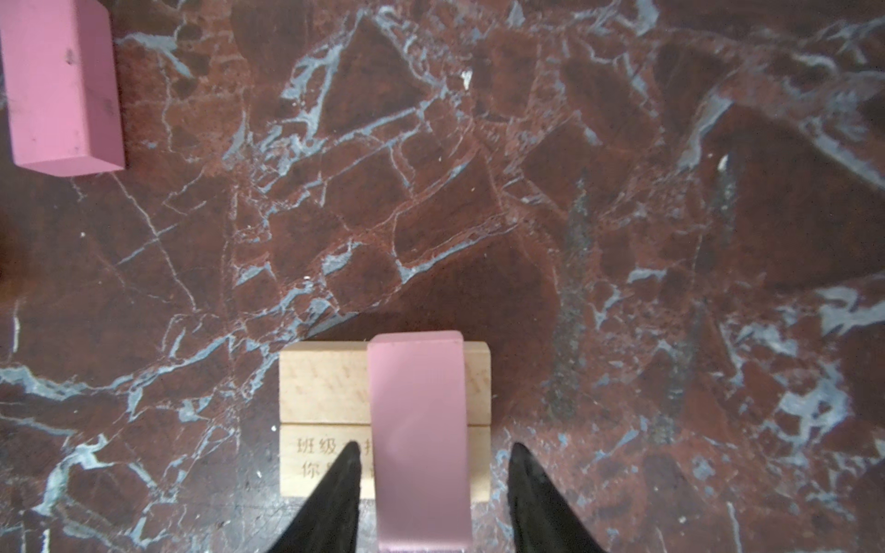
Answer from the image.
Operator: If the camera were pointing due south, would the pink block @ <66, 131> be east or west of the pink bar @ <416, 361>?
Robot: east
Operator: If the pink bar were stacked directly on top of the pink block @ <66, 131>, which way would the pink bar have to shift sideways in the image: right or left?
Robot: left
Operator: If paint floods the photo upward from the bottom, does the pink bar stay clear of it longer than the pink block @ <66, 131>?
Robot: no
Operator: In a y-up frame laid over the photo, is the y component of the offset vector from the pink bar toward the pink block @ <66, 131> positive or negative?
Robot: positive
